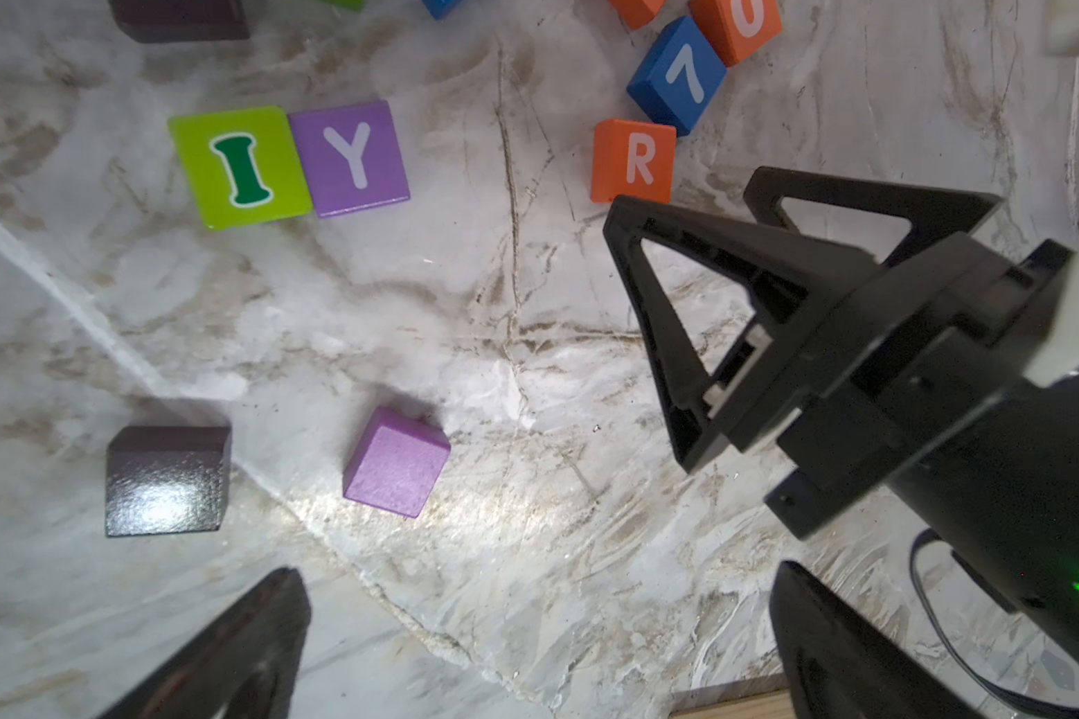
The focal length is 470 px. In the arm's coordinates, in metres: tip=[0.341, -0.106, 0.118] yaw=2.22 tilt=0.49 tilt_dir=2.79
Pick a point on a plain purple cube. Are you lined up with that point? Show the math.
Plain purple cube: pixel (401, 454)
Where the gripper would land: (432, 405)
Gap right in the image ≈ -0.015 m
Gap up in the image ≈ -0.010 m
Image right, in the arm's axes = (cos(yaw), sin(yaw)) = (cos(2.22), sin(2.22)) = (-0.605, 0.797)
Image up, in the arm's axes = (-sin(yaw), cos(yaw)) = (-0.797, -0.605)
Move = gap right · image right + gap up · image up = -0.015 · (-0.605, 0.797) + (-0.010) · (-0.797, -0.605) = (0.017, -0.006) m
Goal = tip + move = (0.341, -0.106) + (0.017, -0.006) = (0.358, -0.112) m
Distance to move = √(0.017² + (-0.006)²) = 0.018 m
Lined up (within 0.02 m)? 0.018 < 0.02, so yes
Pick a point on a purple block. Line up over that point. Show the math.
Purple block: pixel (345, 139)
Where the gripper would land: (432, 405)
Gap right in the image ≈ -0.026 m
Gap up in the image ≈ 0.091 m
Image right, in the arm's axes = (cos(yaw), sin(yaw)) = (cos(2.22), sin(2.22)) = (-0.605, 0.797)
Image up, in the arm's axes = (-sin(yaw), cos(yaw)) = (-0.797, -0.605)
Move = gap right · image right + gap up · image up = -0.026 · (-0.605, 0.797) + 0.091 · (-0.797, -0.605) = (-0.057, -0.076) m
Goal = tip + move = (0.341, -0.106) + (-0.057, -0.076) = (0.284, -0.182) m
Distance to move = √((-0.057)² + (-0.076)²) = 0.095 m
Lined up before the move (within 0.02 m)? 0.095 ≥ 0.02, so no
